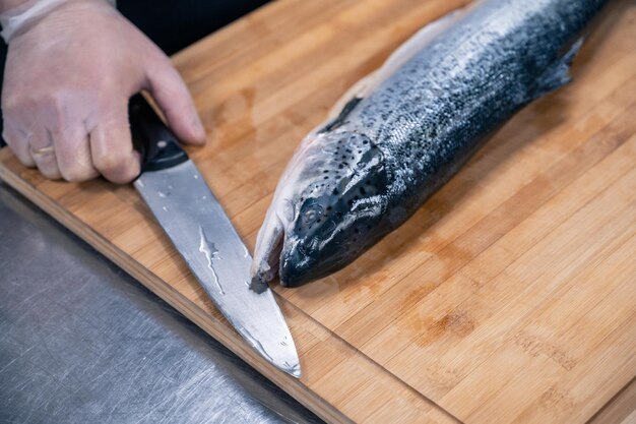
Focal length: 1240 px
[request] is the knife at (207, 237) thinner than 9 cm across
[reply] yep
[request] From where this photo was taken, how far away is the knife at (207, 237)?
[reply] 99.9 cm
